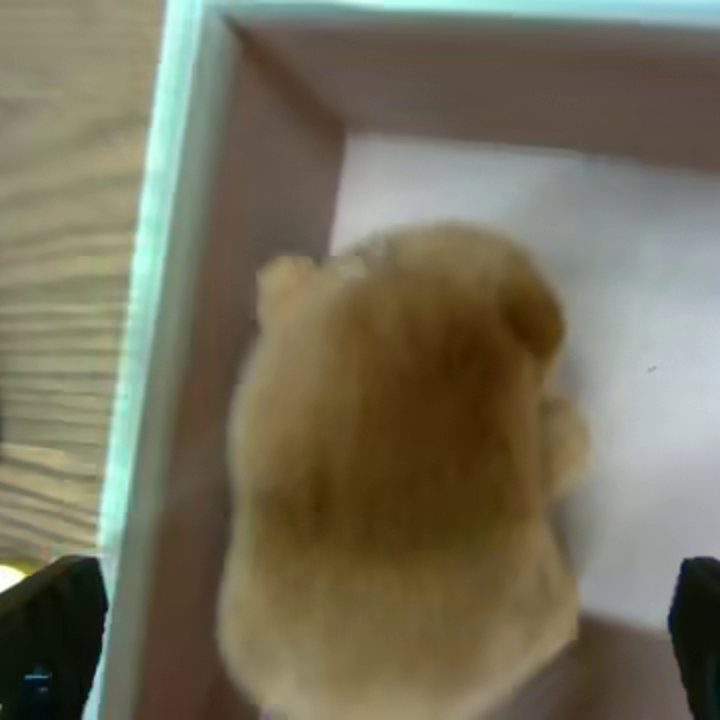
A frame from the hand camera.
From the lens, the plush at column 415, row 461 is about 4.8 inches away.
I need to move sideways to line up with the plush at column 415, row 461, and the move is 0.3 inches right.
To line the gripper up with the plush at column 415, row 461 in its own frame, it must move 0.1 inches up.
